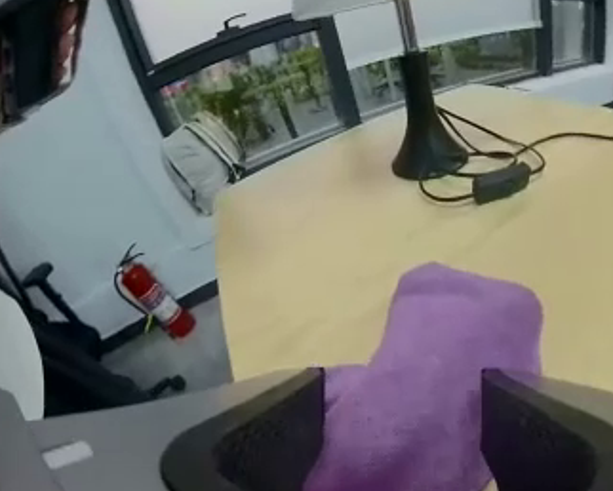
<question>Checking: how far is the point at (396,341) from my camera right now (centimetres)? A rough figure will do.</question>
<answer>Roughly 13cm</answer>
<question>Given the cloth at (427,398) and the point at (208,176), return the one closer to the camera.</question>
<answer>The cloth at (427,398)</answer>
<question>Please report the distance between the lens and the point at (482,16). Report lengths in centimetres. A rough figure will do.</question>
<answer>Roughly 129cm</answer>
